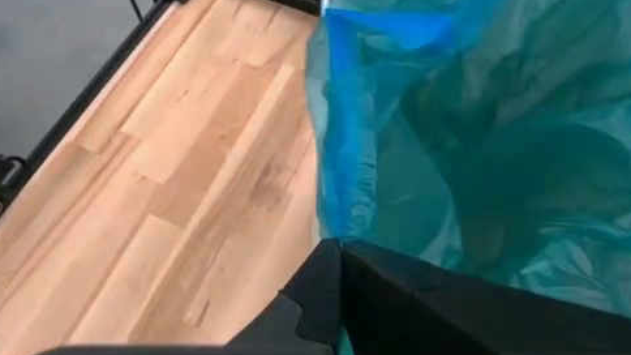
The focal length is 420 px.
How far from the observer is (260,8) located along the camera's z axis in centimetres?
59.4

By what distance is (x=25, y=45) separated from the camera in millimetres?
1480

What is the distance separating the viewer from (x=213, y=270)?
1.406ft

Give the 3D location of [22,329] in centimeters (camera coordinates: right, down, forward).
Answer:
(-28.0, 14.6, 38.7)

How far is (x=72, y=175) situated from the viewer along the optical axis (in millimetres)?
460

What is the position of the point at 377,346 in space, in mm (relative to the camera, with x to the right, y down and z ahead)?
(11, 29, 73)

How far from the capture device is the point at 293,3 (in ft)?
1.950

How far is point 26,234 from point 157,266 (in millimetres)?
144

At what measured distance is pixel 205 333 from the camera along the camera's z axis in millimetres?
401

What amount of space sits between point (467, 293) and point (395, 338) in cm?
1.3

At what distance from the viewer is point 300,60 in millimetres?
559

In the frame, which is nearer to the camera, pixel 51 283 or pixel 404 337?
pixel 404 337

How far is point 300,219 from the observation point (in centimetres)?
46.1

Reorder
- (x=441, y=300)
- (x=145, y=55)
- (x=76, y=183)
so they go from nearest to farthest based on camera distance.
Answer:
(x=441, y=300) → (x=76, y=183) → (x=145, y=55)

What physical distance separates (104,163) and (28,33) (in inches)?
55.91

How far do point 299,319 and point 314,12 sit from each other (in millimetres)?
586

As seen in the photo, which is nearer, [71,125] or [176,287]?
[176,287]

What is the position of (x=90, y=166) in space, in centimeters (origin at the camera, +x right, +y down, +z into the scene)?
(-25.5, -1.3, 46.7)

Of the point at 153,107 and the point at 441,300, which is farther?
the point at 153,107

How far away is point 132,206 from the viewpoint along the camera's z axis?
1.479 ft

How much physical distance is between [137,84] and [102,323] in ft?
0.942

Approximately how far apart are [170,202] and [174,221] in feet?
0.073

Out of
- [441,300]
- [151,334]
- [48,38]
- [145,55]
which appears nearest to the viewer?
[441,300]
